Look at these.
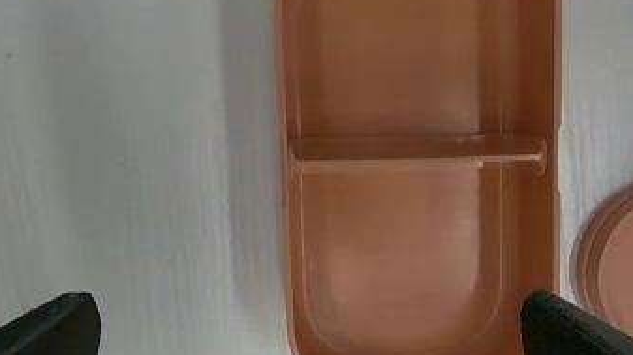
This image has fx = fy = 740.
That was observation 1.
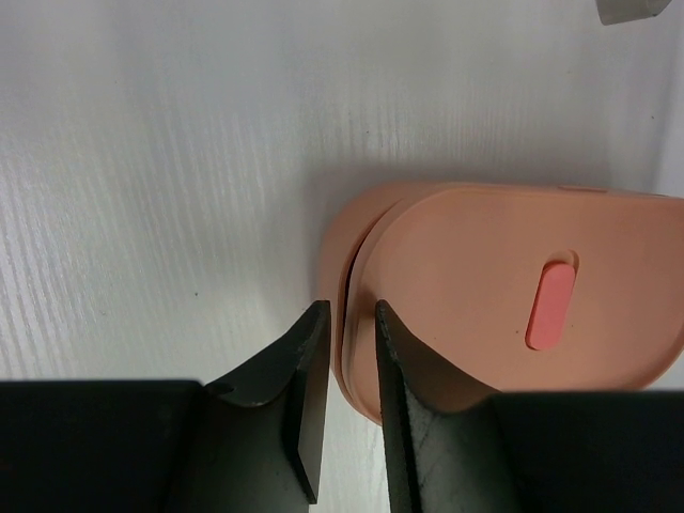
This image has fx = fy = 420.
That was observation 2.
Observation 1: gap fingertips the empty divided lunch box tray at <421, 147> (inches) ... 6
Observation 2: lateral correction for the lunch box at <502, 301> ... right
